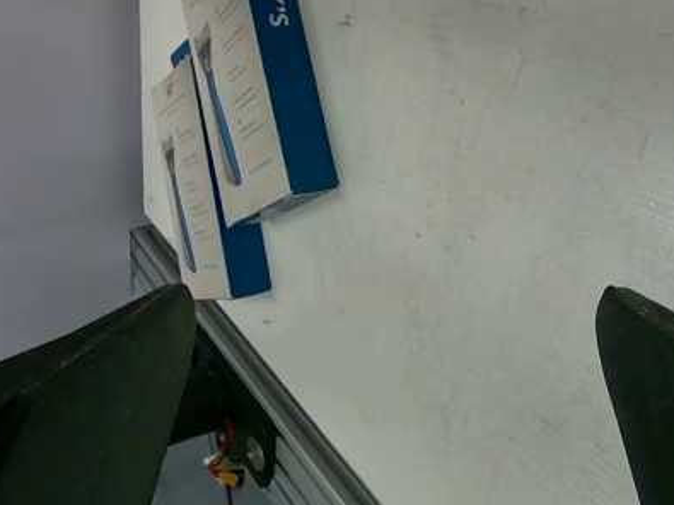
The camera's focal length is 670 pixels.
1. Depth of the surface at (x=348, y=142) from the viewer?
40.3 centimeters
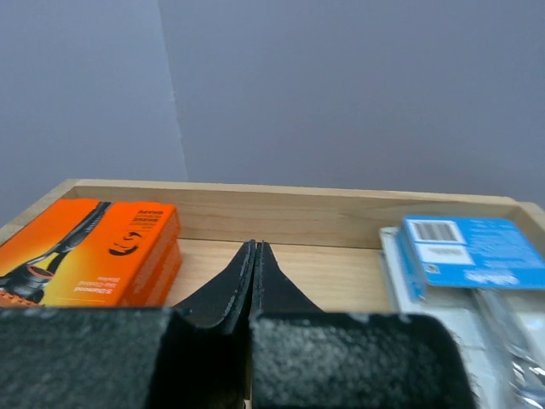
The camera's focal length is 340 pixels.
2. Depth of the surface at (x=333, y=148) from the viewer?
50.4 centimeters
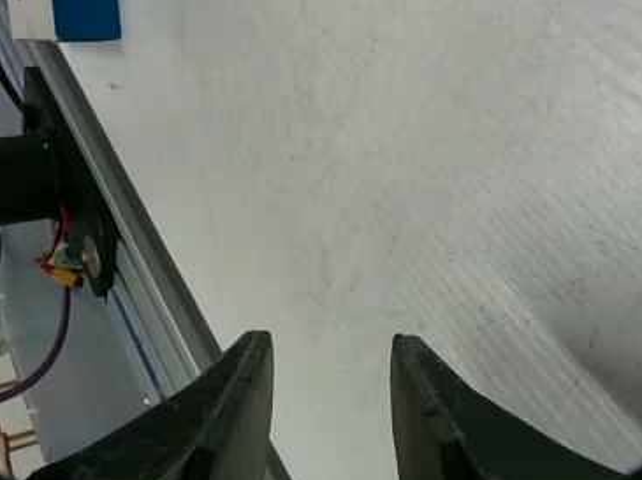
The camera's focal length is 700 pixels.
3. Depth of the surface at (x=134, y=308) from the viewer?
43.4 centimeters
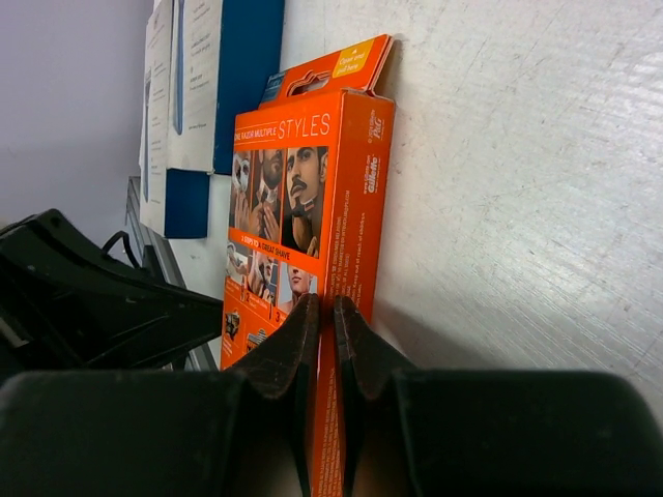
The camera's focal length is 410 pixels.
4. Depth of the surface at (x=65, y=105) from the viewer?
56.9 centimeters
